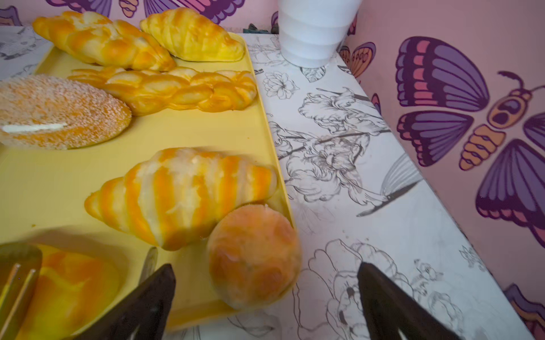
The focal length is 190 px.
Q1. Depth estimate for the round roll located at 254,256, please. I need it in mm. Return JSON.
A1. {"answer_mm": 126}

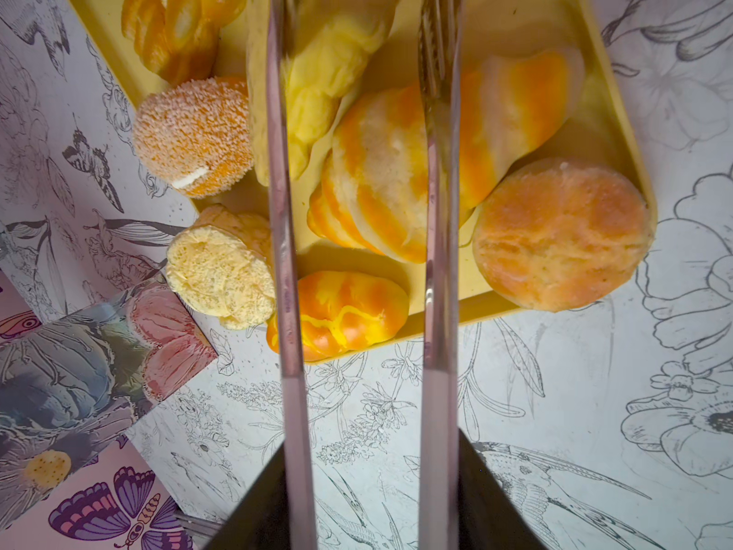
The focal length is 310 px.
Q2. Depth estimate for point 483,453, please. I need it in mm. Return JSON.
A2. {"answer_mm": 242}

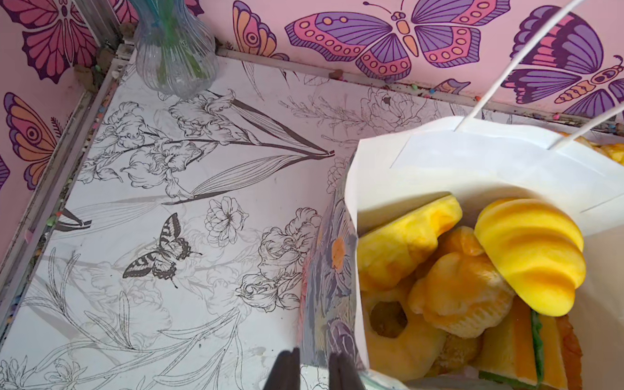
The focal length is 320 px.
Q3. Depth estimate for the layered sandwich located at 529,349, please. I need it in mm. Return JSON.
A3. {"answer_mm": 223}

